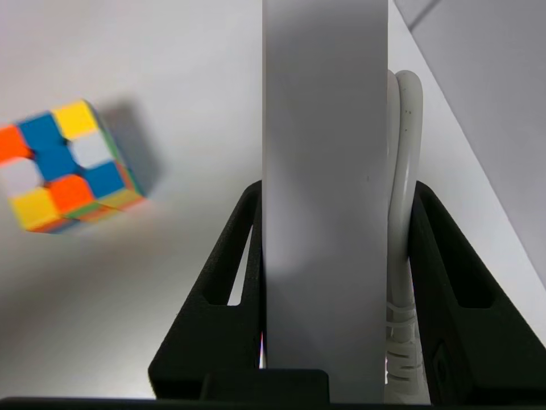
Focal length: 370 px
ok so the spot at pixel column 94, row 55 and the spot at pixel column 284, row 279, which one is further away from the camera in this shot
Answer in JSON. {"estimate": "spot at pixel column 94, row 55"}
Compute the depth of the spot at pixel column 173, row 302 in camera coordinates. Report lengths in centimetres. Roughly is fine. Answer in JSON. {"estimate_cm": 27}
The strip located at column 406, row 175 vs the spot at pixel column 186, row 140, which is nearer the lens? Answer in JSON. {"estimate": "strip located at column 406, row 175"}
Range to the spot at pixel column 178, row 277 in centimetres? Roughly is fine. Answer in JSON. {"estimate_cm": 27}
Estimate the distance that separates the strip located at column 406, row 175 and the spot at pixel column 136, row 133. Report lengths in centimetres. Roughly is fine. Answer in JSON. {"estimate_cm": 22}
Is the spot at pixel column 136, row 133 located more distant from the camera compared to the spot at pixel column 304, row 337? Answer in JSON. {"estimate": true}
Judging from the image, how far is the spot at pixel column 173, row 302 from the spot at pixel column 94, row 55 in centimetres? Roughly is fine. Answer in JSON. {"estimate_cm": 19}
